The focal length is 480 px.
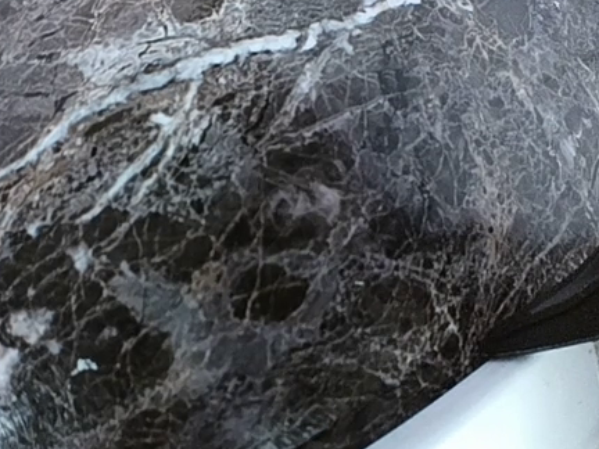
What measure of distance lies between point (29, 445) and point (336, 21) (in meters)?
0.144

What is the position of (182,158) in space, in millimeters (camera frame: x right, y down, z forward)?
(-29, -16, 114)

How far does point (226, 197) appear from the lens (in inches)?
4.58

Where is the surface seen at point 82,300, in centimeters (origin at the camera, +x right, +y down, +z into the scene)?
(-5.0, 1.7, 10.0)

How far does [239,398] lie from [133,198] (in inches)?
2.14

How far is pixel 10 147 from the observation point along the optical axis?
9.9 cm

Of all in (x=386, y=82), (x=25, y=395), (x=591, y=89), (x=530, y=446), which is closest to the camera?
(x=25, y=395)

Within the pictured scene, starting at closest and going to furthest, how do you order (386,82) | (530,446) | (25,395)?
(25,395) < (530,446) < (386,82)

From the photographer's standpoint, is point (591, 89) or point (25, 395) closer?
point (25, 395)

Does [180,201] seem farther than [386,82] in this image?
No

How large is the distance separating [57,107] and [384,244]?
93 millimetres

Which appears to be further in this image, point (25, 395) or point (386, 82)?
point (386, 82)

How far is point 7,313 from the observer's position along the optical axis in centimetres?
9.3

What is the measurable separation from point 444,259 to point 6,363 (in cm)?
12.0

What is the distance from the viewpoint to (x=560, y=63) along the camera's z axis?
0.580 feet

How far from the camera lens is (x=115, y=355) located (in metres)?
0.100

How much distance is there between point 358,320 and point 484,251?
5.0cm

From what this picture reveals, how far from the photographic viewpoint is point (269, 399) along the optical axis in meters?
0.111

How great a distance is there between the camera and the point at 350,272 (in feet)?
0.408

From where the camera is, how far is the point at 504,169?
0.151m

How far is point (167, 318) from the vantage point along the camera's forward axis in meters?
0.106

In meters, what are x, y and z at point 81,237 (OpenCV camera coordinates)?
(-0.051, 0.003, 0.102)
